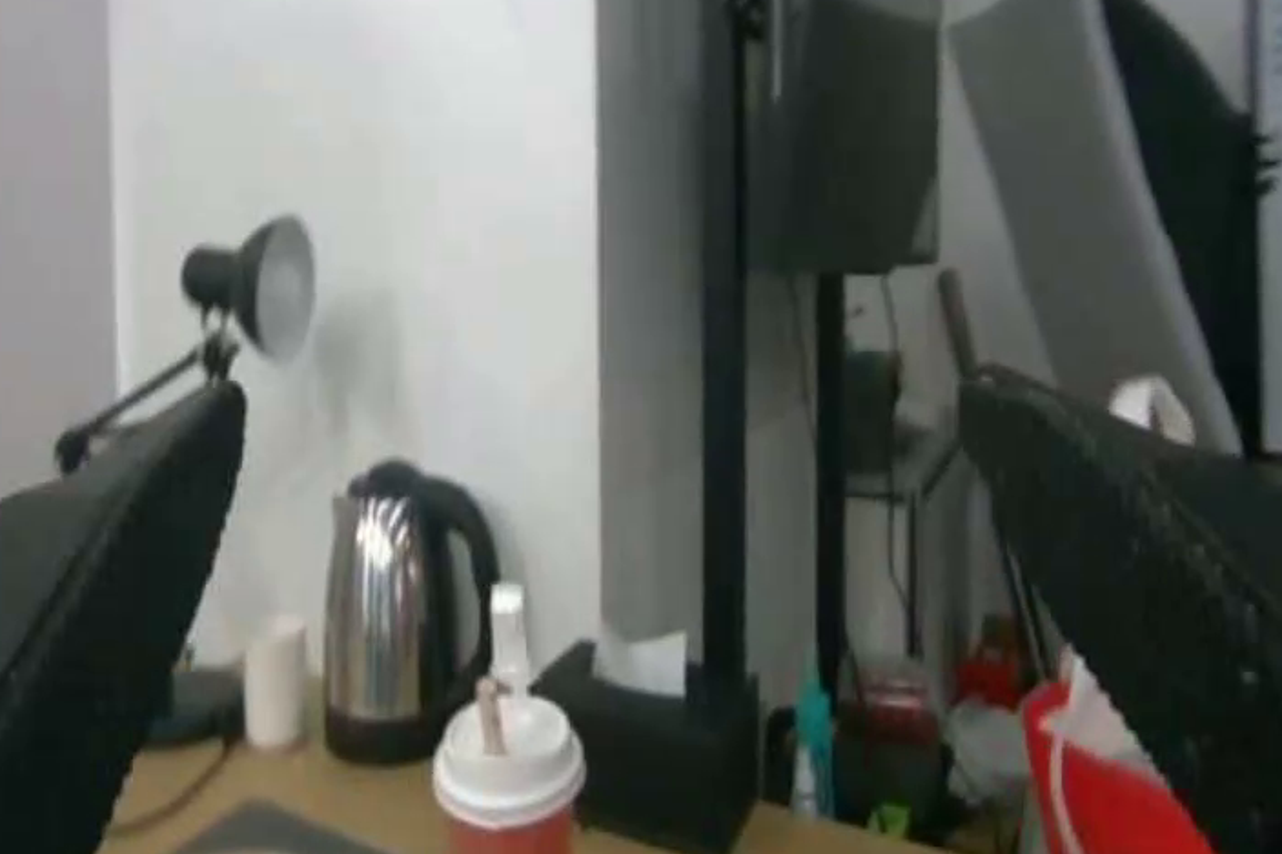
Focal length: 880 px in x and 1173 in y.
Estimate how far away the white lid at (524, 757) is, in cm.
50.1
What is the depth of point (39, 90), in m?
1.323
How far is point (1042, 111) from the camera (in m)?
1.623
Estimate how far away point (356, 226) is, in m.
1.136
